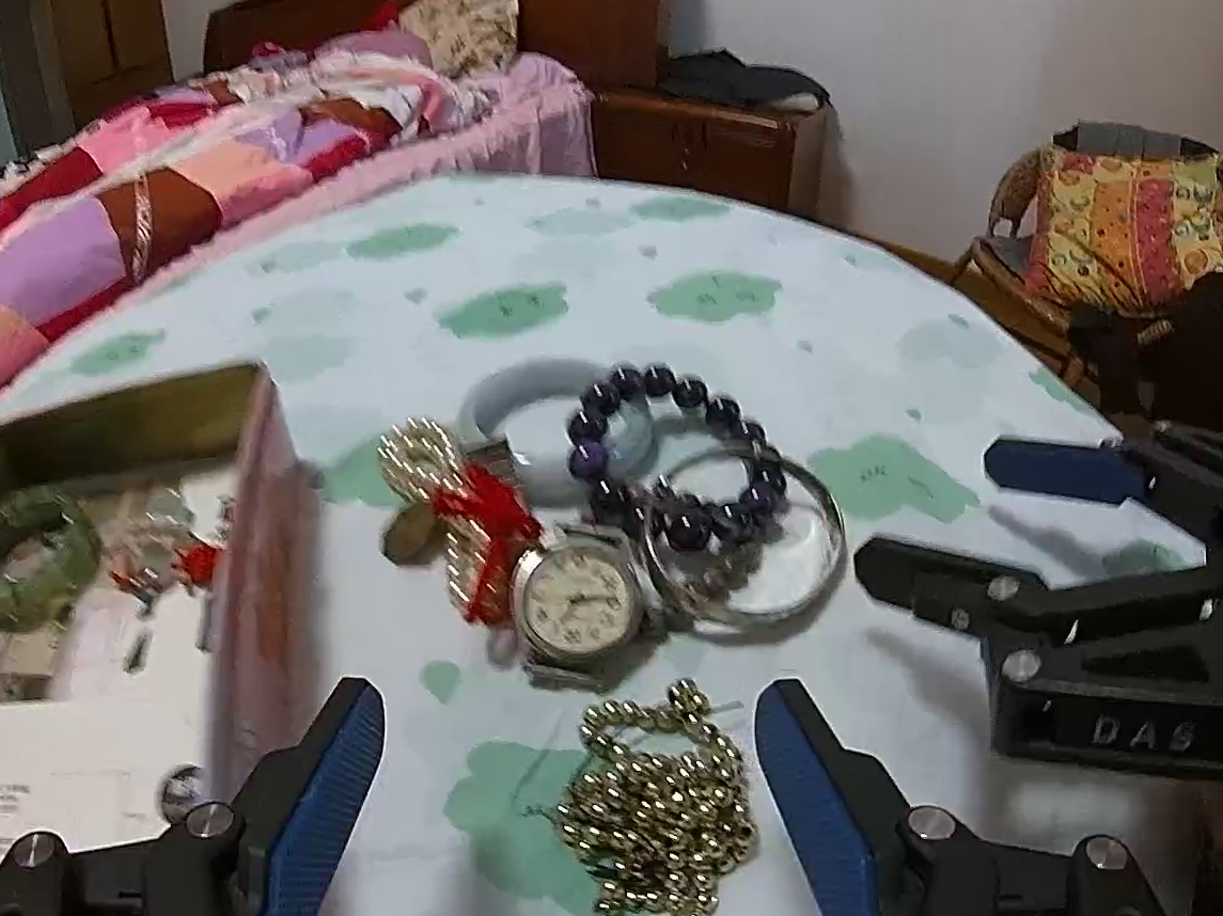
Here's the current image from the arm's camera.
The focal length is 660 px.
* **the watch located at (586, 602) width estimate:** 1.5 inches.
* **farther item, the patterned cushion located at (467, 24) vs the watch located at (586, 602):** The patterned cushion.
